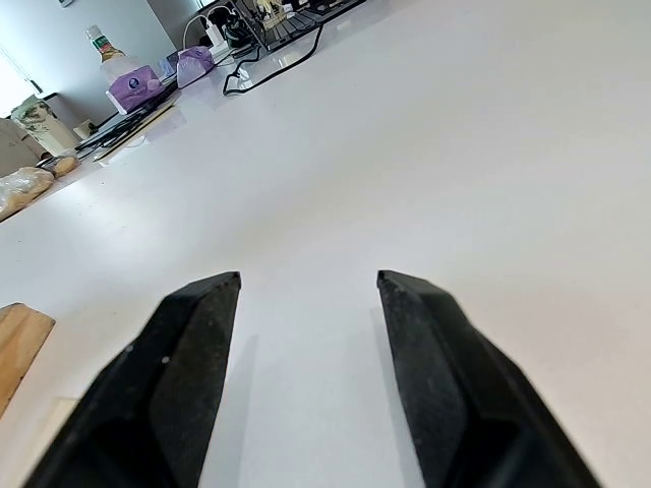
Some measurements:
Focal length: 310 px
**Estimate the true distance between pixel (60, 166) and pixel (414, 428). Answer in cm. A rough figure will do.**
78 centimeters

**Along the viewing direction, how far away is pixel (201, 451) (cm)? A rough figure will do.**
7 centimeters

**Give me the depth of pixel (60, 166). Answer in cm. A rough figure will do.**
61 centimeters

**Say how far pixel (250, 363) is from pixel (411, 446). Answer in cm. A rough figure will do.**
6 centimeters

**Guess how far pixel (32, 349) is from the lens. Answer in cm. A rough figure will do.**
17 centimeters

